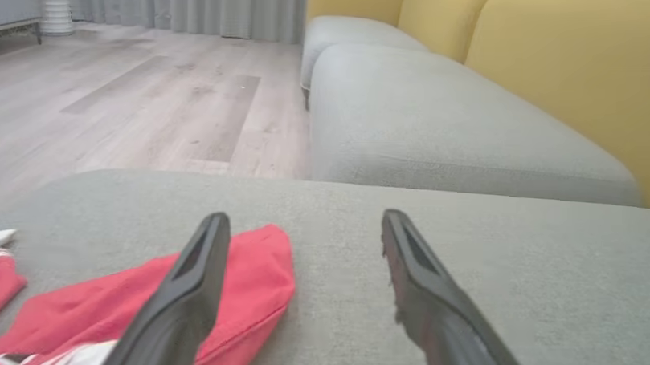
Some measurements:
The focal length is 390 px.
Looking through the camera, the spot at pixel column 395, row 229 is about 10 centimeters away.
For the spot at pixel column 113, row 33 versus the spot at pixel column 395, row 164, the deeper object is the spot at pixel column 113, row 33.
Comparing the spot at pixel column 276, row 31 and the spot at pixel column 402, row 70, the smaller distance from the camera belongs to the spot at pixel column 402, row 70.
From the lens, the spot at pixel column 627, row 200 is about 72 centimeters away.
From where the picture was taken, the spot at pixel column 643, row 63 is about 81 centimeters away.
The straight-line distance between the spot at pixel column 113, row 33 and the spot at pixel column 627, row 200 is 358 centimeters.
